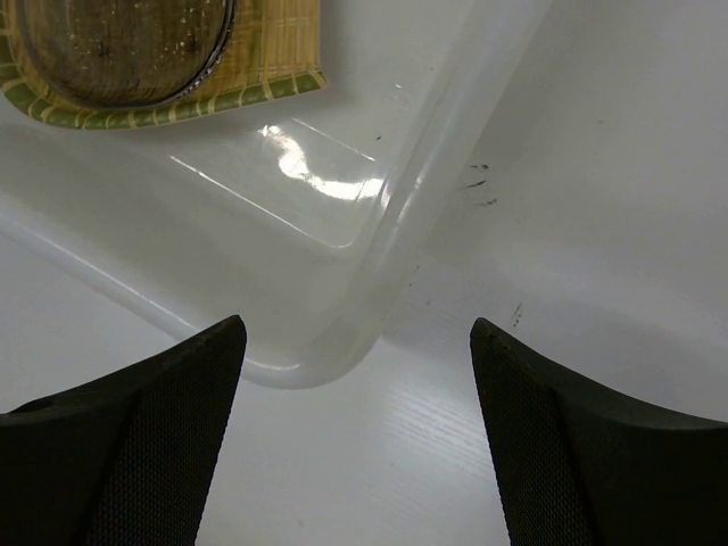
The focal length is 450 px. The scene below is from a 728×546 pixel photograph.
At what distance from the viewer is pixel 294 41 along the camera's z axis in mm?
248

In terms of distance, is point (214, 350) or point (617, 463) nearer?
point (617, 463)

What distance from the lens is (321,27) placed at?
271mm

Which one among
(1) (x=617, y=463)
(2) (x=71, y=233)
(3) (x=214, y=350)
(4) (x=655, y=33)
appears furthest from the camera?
(4) (x=655, y=33)

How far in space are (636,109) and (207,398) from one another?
0.27m

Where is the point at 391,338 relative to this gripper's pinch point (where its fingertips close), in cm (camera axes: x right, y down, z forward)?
(1.8, 2.7, 15.2)

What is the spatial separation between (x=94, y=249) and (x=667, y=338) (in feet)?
1.04

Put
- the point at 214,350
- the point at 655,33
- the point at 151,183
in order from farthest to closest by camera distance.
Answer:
the point at 151,183, the point at 655,33, the point at 214,350

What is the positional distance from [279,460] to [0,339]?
0.780ft

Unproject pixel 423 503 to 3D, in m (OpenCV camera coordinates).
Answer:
(0.036, 0.168, 0.318)

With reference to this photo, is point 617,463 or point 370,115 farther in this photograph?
point 370,115

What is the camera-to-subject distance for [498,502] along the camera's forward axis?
310 millimetres

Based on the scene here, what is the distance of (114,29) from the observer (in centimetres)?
26.3

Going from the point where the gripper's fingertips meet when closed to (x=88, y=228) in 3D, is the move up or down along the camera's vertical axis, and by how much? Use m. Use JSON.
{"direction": "up", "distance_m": 0.037}

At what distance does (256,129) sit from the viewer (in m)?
0.29

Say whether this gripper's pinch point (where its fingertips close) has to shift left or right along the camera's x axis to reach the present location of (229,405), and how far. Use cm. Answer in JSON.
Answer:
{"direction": "left", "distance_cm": 3.7}

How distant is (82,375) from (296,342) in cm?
25.2

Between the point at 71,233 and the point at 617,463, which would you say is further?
the point at 71,233

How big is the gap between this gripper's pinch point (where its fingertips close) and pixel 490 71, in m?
0.10

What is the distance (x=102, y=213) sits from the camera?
22.2 centimetres

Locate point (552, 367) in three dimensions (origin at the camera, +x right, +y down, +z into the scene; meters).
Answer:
(0.040, 0.022, 0.099)

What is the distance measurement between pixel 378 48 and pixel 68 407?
0.843ft

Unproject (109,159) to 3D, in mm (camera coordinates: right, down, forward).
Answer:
(-183, -76, 306)

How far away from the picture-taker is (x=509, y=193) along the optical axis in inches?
10.83

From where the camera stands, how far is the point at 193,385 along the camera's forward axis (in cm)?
10.7

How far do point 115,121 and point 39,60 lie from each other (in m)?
0.06

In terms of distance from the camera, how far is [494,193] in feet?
0.91
